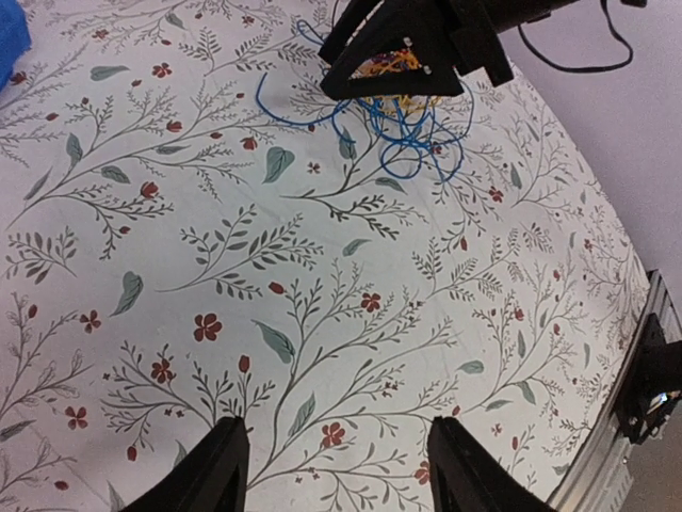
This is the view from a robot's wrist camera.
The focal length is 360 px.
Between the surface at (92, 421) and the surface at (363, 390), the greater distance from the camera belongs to the surface at (363, 390).
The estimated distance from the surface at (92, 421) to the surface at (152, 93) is 224 mm.
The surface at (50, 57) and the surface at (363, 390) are 353 mm apart.
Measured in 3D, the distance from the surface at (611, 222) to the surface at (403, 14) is 458 mm.
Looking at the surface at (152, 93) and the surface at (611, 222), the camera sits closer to the surface at (152, 93).
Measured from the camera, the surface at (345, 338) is 220 mm away.
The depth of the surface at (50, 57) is 205 mm.
